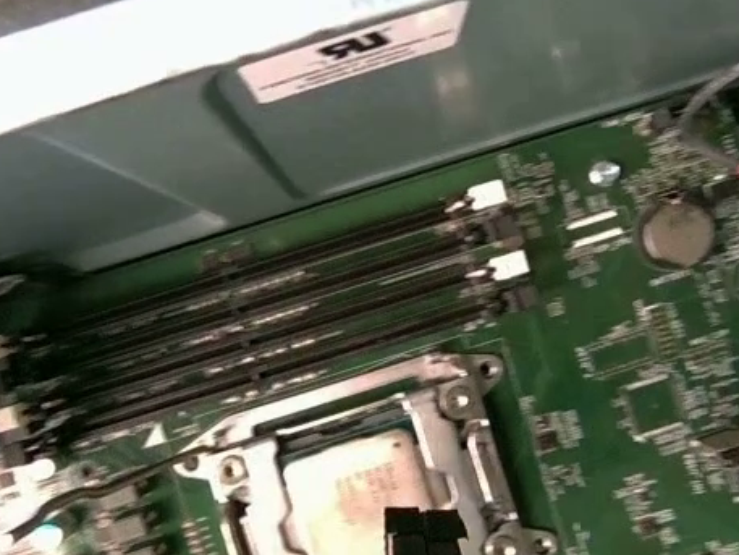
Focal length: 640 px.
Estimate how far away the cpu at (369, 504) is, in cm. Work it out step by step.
Actual size: about 4.3 cm
Edge pixels: (288, 533), (426, 485)
Apparent size = sqrt((426 - 288)^2 + (533 - 485)^2) = 146 px
Distance = focal length * actual size / apparent size = 640 * 4.3 / 146 = 18.8 cm
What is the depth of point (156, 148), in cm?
10.0
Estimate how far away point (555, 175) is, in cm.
19.6
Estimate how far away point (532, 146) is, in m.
0.20
